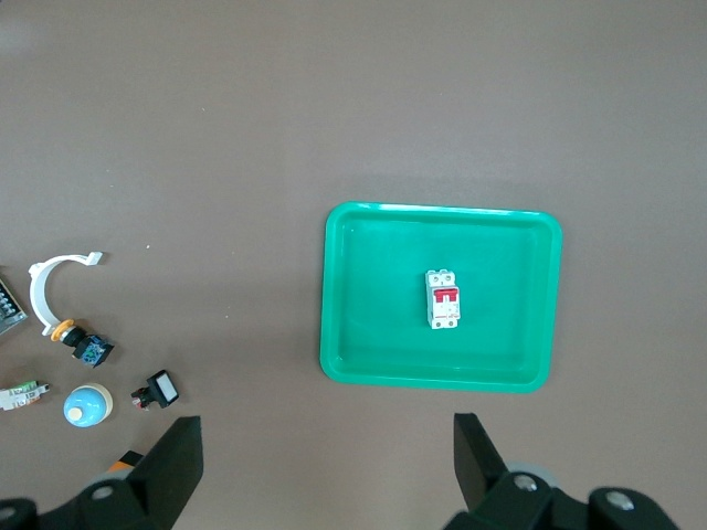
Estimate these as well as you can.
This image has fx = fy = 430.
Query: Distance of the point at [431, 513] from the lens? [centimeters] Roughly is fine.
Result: 67 centimeters
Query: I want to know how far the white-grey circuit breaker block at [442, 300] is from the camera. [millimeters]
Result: 569 millimeters
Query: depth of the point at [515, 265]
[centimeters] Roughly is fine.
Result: 63 centimeters
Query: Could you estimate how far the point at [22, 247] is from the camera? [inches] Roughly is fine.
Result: 26 inches
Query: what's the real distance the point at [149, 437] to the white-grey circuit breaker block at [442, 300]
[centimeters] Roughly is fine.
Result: 51 centimeters
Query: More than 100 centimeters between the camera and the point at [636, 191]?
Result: No
